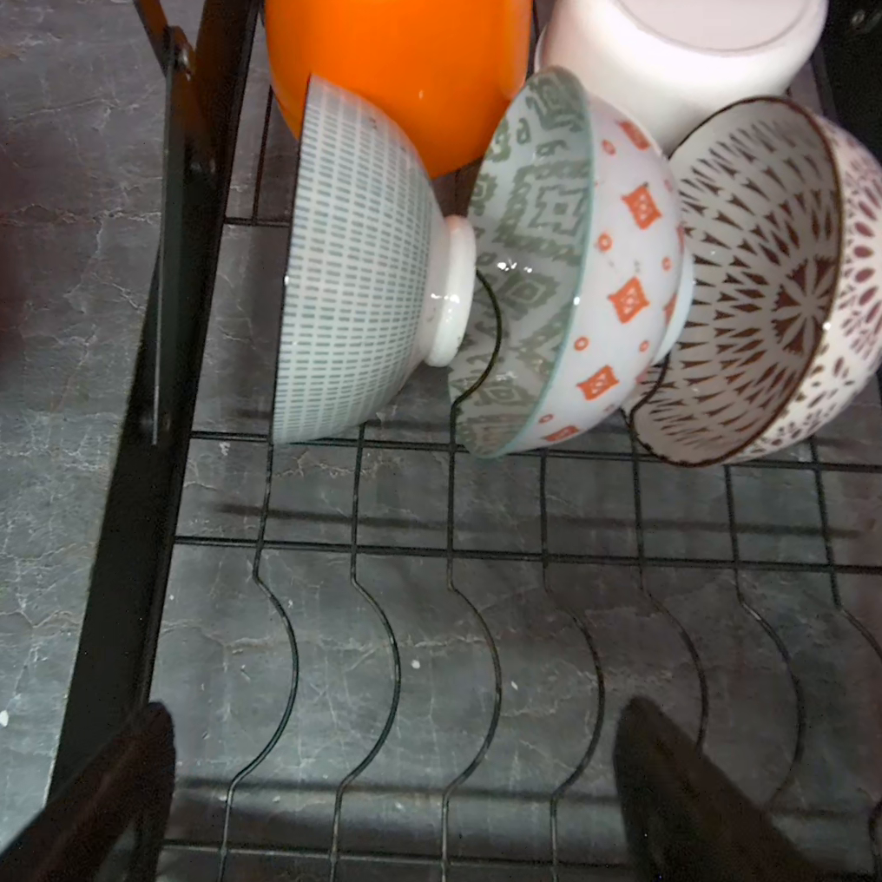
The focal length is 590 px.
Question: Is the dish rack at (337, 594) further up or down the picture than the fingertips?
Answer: Up.

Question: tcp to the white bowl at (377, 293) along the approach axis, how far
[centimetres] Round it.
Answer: 9 centimetres.

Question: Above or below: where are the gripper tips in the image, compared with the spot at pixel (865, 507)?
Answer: Below.

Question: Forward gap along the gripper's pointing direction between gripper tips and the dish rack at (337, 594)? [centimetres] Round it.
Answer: 11 centimetres.

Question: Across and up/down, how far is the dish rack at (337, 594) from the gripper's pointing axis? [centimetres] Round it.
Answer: Left by 2 centimetres and down by 8 centimetres.

